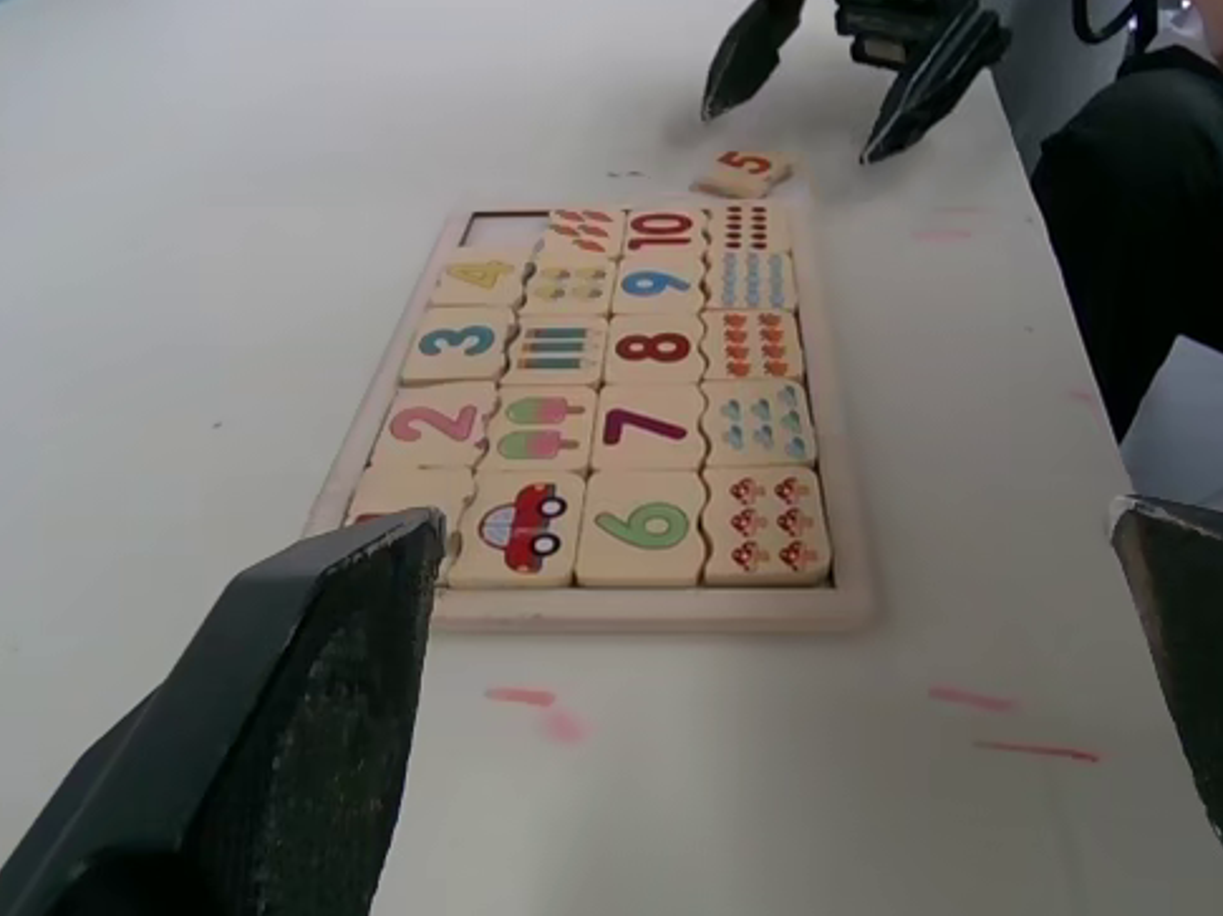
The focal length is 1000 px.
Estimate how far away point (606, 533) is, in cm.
23.0
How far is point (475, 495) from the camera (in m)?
0.241
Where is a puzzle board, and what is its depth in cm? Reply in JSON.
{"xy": [606, 389], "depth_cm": 27.3}
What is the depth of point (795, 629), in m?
0.213
